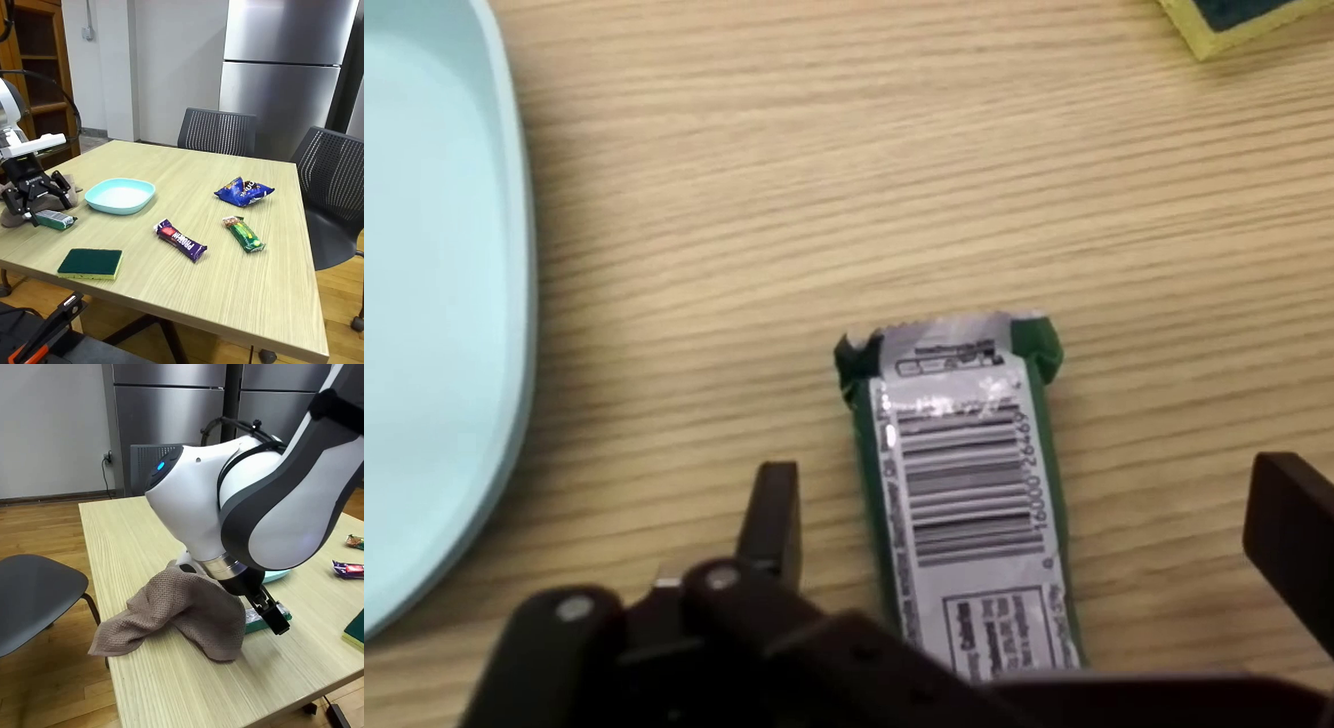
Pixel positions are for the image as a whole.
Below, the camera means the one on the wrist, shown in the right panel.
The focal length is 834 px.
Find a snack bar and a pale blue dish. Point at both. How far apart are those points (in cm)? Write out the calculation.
Snack bar: pixel (969, 498), depth ≈ 16.4 cm
Pale blue dish: pixel (514, 280), depth ≈ 16.9 cm
Gap in the image plane ≈ 10.2 cm
Depth gap = 16.9 − 16.4 = 0.5 cm
Straight-line distance = √(gap in the image plane² + depth gap²) = √(10.2² + 0.5²) = 10.2 cm
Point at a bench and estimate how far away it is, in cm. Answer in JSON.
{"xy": [861, 201], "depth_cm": 20.8}
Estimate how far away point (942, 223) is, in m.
0.21
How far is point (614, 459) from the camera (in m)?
0.19
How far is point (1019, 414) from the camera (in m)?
0.17
